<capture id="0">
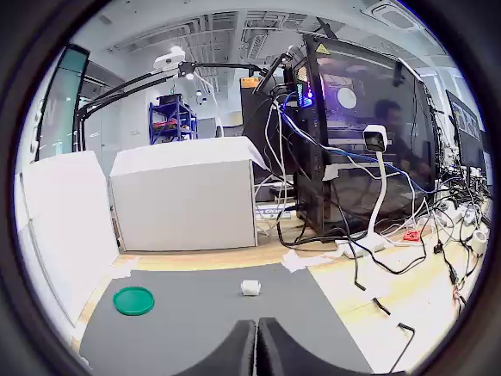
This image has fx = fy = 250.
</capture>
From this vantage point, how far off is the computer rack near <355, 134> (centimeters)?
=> approx. 47.7 centimeters
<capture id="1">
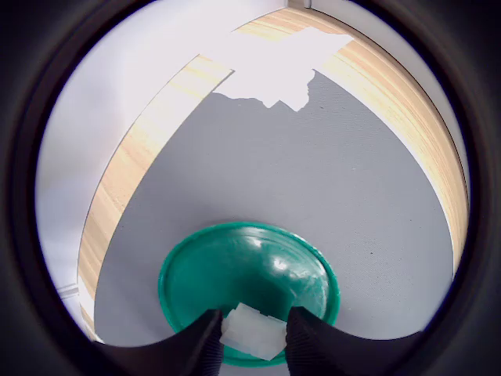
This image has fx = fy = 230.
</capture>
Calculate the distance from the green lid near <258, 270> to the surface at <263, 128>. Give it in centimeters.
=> approx. 6.3 centimeters
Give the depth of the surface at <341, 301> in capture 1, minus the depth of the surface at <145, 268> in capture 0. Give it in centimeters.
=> -35.1 centimeters
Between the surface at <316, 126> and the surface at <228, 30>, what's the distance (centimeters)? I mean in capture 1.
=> approx. 9.3 centimeters
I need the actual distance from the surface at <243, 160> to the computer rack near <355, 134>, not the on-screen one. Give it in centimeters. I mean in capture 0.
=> approx. 25.2 centimeters
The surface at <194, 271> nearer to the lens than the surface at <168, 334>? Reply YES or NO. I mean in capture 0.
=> NO
